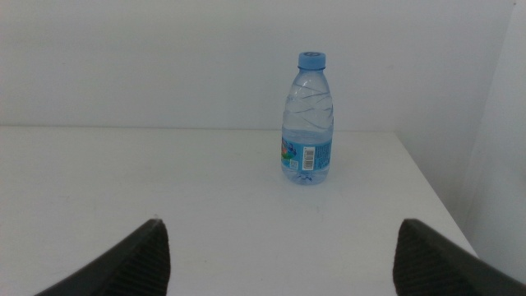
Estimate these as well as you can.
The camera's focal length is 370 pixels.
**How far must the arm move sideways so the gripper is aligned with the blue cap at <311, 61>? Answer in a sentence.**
The horizontal offset in the image from the tool tip to the blue cap at <311, 61> is 4.8cm to the right.

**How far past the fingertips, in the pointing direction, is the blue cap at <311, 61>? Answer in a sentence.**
Along the tool axis, the blue cap at <311, 61> sits beyond the tool tip by 33.4cm.

